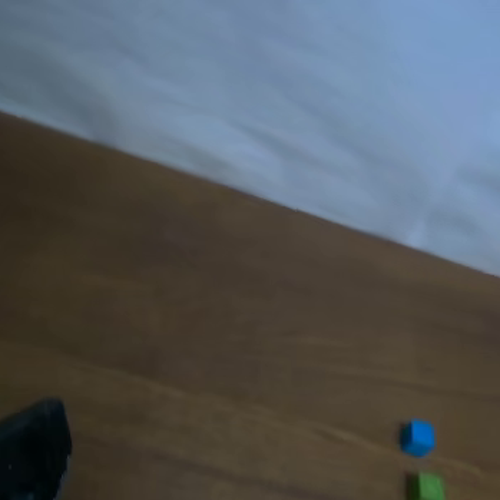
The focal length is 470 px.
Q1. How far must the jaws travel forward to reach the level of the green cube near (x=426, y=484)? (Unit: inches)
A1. 9.9 inches

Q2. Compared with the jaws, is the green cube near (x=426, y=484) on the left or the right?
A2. Right

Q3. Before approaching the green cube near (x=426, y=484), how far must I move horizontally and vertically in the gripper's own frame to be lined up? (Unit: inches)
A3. Right 4.9 inches and down 13.2 inches

